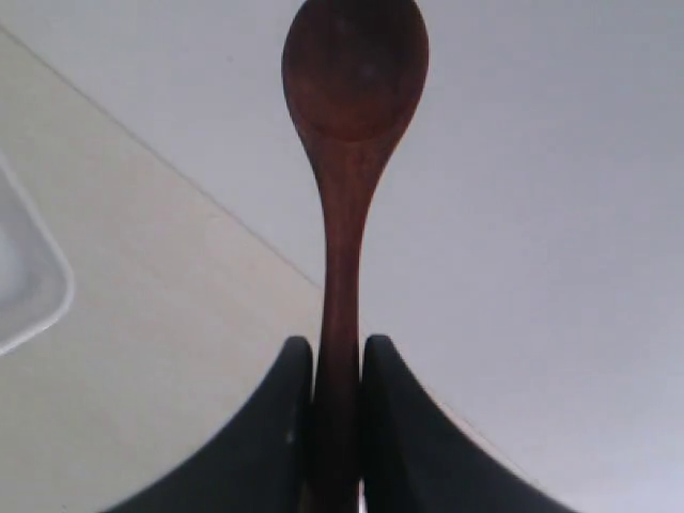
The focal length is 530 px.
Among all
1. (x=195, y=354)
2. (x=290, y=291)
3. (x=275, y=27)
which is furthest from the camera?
(x=290, y=291)

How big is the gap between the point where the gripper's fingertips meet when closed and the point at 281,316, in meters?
0.439

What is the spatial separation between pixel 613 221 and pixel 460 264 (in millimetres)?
158

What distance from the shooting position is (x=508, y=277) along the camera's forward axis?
607 millimetres

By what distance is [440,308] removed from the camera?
0.660 m

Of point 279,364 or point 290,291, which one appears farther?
point 290,291

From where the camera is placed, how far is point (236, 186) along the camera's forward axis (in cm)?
51.1

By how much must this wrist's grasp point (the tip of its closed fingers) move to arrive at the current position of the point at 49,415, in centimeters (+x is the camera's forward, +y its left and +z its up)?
(19.3, 17.0, -7.4)

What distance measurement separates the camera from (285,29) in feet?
1.265

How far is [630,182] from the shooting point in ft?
1.593

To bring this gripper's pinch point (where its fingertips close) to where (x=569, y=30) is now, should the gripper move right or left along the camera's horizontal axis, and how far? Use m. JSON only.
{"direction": "right", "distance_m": 0.163}

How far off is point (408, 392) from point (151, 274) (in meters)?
0.366

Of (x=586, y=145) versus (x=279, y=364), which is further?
(x=586, y=145)

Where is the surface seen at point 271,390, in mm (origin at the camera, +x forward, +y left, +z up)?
(91, 12, -27)

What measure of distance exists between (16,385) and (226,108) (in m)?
0.252

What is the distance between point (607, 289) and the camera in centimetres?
61.5

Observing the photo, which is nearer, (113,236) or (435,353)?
(113,236)

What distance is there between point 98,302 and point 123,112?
16.9 cm

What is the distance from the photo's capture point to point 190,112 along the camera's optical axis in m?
0.444

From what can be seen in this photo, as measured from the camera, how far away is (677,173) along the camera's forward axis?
1.556 ft

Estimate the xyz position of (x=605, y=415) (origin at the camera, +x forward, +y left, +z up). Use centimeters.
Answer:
(79.2, -39.5, -26.9)

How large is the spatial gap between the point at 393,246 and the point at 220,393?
0.780ft

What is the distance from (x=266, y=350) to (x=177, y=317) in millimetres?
112

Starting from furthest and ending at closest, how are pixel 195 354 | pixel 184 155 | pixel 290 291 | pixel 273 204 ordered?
1. pixel 290 291
2. pixel 273 204
3. pixel 184 155
4. pixel 195 354

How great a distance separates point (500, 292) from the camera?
0.630m

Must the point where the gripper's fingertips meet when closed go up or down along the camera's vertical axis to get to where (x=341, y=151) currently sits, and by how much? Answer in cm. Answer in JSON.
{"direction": "up", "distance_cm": 4.9}

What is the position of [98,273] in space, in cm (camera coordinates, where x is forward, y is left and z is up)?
(37.9, 17.2, -2.7)
